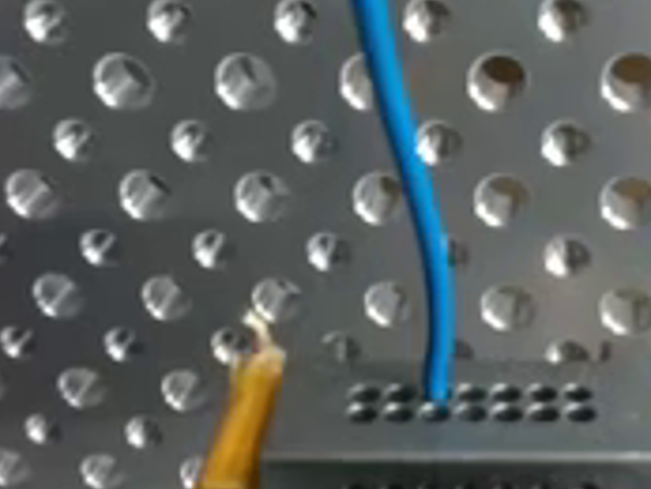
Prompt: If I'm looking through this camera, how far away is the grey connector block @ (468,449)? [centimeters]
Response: 11.0cm

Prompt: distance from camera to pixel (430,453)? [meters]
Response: 0.110m

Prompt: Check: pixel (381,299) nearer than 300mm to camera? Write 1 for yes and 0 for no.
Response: 1

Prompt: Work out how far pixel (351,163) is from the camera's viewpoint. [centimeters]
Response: 18.2cm

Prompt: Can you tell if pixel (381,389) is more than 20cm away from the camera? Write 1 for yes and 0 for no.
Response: 0

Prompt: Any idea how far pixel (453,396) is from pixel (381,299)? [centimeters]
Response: 7.7cm

